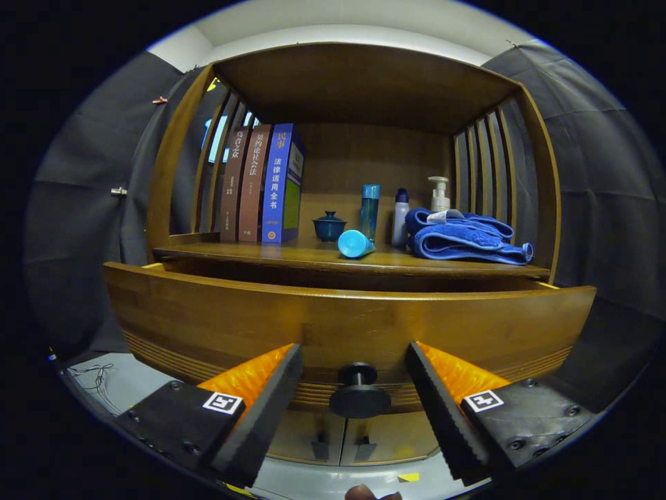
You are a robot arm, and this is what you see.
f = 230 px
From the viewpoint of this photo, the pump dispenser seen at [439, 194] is 45 centimeters away.
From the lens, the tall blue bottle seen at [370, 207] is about 47 centimeters away.
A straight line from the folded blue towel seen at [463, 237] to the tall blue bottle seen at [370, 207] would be 24 centimeters long.
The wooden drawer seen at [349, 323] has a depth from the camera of 14 centimeters.
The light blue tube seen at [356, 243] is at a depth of 25 centimeters.
